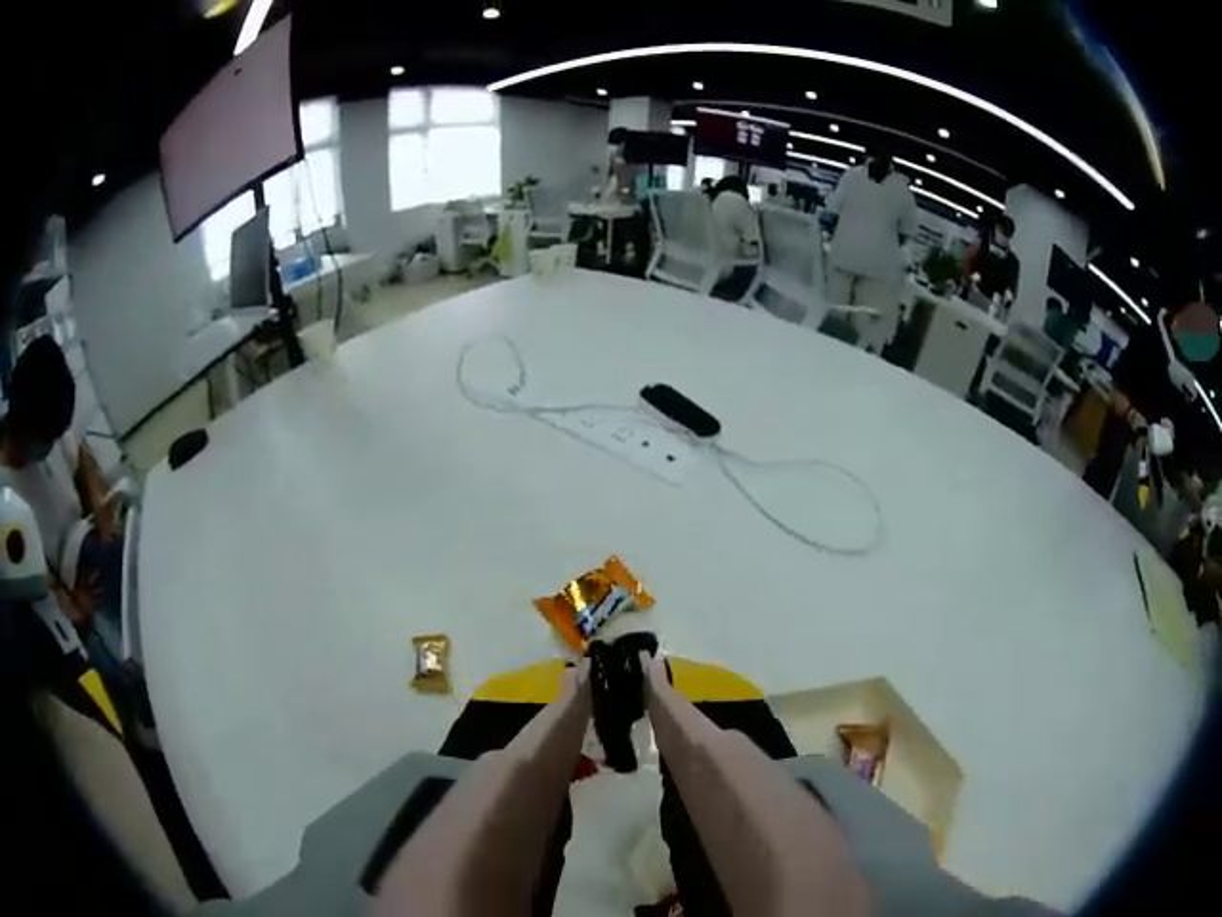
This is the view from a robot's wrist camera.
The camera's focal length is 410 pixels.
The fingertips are 5.4 in off the table.
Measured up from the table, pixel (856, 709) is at 0.7 in.
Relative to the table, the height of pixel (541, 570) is 0.0 in.
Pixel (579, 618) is 5.3 in above the table.
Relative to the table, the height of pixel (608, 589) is 5.3 in.
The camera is 10.4 in above the table.
